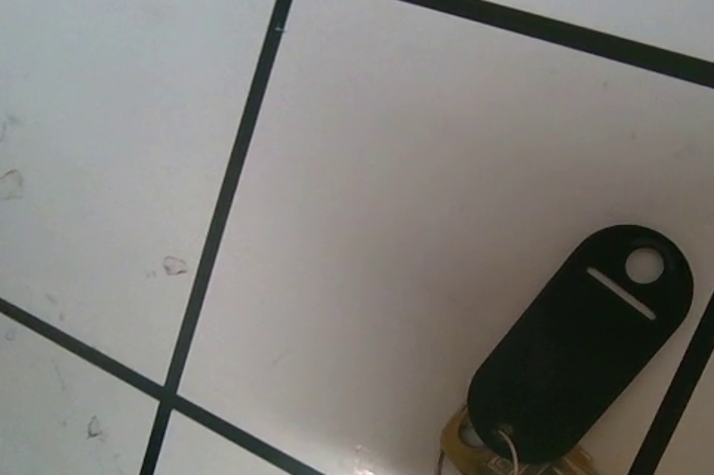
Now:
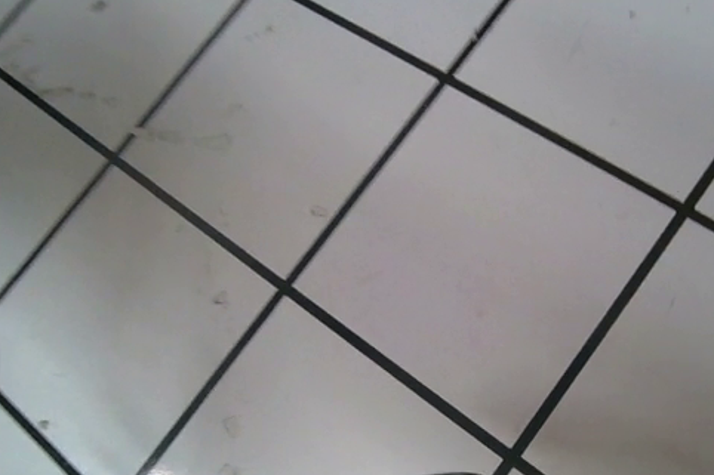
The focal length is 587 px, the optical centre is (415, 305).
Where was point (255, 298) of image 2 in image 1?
[139, 420]
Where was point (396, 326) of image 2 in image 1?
[338, 432]
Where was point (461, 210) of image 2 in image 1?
[386, 213]
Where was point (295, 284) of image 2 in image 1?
[180, 391]
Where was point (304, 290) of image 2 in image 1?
[195, 398]
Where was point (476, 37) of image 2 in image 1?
out of view
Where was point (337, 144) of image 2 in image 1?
[164, 144]
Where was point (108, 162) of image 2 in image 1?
out of view
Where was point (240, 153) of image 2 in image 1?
[42, 197]
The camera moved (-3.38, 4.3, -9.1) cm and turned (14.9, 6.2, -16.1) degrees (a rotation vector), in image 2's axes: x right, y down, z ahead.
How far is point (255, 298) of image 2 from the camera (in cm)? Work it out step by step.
In image 1: (139, 420)
Lens distortion: small
Without the rotation = (139, 420) rotated by (-14.9, -6.2, 16.1) degrees = (-15, 496)
Parallax in x = -15 - 255 = -270 px
Pixels from centre = -15 - 415 = -430 px
Depth = (focal length · move right - pixels from centre · move ahead) / parallax = (587 · (-3.38) - (-430) · (-9.1)) / (-270) = (-1984.06 - 3913) / (-270) = -5897.06 / (-270) = 21.8 cm
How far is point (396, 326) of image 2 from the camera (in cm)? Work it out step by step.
In image 1: (338, 432)
Lens distortion: small
Without the rotation = (338, 432) rotated by (-14.9, -6.2, 16.1) degrees = (203, 569)
Parallax in y = 569 - 326 = 243 px
Pixels from centre = 569 - 305 = 264 px
Depth = (focal length · move down - pixels from centre · move ahead) / parallax = (587 · 4.3 - 264 · (-9.1)) / 243 = (2524.1 - (-2402.4)) / 243 = 4926.5 / 243 = 20.3 cm
